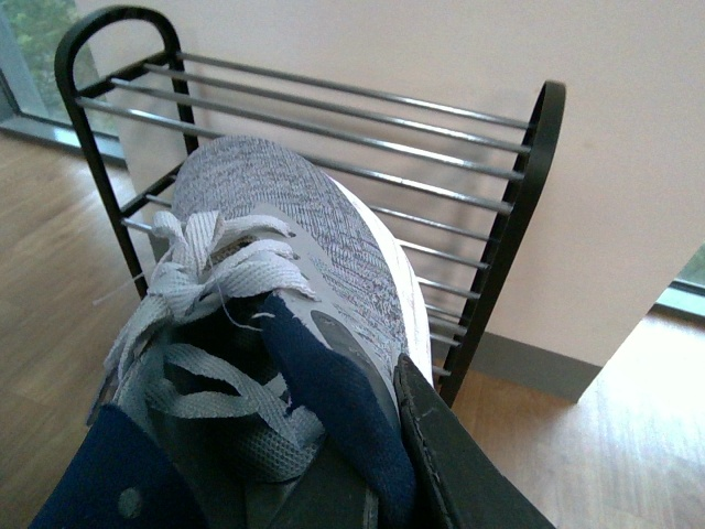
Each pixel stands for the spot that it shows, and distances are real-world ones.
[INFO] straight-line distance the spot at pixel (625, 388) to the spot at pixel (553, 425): 225mm
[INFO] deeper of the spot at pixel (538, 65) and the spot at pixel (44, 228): The spot at pixel (44, 228)
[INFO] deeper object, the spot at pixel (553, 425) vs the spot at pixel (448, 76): The spot at pixel (553, 425)
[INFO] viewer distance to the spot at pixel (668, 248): 556mm
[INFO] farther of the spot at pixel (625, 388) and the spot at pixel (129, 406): The spot at pixel (625, 388)
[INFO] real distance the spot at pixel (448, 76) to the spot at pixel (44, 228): 1260mm
